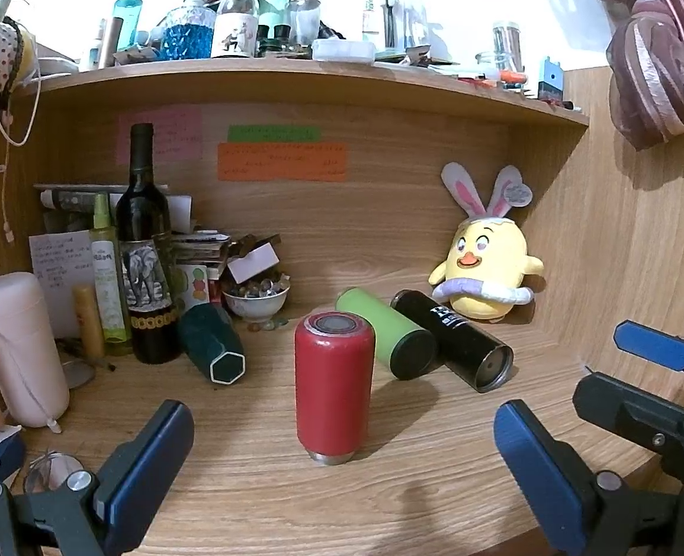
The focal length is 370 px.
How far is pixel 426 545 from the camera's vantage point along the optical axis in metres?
0.21

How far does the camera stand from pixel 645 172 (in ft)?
1.11

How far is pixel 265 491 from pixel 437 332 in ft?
0.95

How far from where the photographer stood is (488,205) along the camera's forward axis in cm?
65.1

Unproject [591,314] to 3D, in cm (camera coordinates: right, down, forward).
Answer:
(37.3, 4.8, 44.9)

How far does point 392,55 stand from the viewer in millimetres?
372

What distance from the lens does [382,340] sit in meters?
0.43

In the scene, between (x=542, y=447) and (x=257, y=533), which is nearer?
(x=542, y=447)

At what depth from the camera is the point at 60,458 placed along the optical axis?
0.768 feet

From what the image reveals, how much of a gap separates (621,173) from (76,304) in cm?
75.4

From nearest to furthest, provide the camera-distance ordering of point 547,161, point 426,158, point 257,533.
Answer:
1. point 257,533
2. point 547,161
3. point 426,158

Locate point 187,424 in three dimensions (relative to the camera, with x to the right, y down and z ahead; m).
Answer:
(-0.048, 0.045, 0.099)

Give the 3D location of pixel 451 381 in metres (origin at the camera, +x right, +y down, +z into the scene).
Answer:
(0.136, 0.127, 0.423)

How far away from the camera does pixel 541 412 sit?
35.6 cm

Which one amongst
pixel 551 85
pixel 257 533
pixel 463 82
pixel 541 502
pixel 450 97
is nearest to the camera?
pixel 541 502

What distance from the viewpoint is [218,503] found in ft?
0.77

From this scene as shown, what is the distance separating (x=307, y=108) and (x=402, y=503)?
1.822ft

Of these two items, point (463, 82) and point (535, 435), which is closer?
point (535, 435)

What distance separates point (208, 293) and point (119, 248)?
14.7 centimetres

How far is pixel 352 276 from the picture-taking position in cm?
66.0

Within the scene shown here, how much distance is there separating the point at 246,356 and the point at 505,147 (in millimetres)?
604

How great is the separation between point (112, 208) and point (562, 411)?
1.982ft
